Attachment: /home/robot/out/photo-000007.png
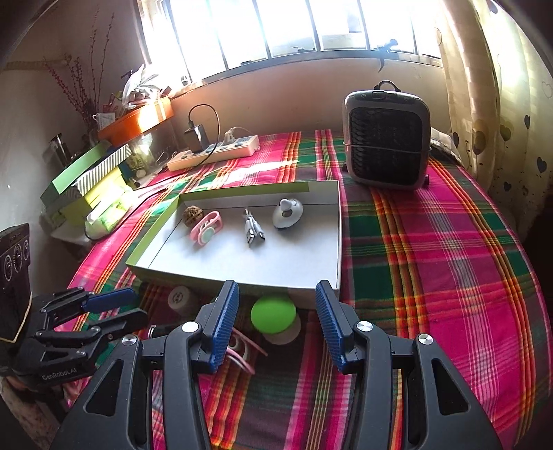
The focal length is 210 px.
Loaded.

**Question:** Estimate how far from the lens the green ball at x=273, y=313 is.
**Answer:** about 14.5 centimetres

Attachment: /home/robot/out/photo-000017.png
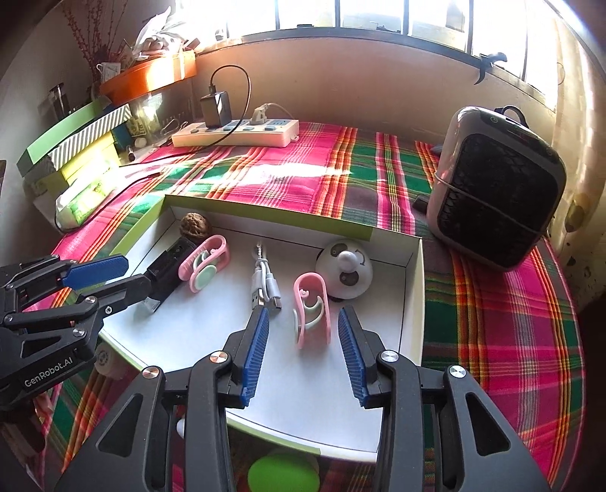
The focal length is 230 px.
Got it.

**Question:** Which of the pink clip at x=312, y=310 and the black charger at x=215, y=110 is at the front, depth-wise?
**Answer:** the pink clip

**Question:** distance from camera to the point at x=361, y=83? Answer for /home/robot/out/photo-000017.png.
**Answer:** about 37.7 centimetres

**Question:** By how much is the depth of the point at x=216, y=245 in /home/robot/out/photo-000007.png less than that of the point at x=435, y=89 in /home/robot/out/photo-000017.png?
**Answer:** 6.8 centimetres

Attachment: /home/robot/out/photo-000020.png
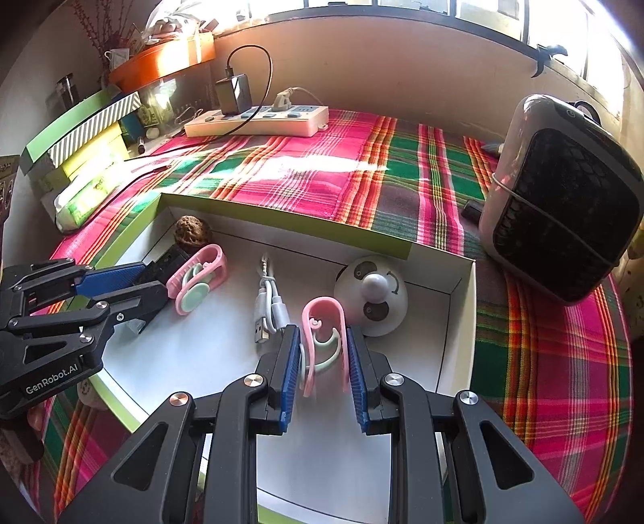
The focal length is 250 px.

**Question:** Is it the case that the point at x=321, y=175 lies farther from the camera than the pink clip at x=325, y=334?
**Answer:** yep

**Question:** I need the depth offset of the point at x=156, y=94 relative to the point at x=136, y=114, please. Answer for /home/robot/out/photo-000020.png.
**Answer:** about -5.3 centimetres

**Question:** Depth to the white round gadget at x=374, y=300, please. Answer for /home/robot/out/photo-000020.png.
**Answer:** about 12.2 centimetres

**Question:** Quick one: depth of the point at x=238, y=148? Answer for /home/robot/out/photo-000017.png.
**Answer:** about 34.7 centimetres

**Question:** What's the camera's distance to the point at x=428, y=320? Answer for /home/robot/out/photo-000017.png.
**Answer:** about 14.9 centimetres

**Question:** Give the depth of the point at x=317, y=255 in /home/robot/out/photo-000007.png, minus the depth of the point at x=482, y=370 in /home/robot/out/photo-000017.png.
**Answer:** 9.5 centimetres

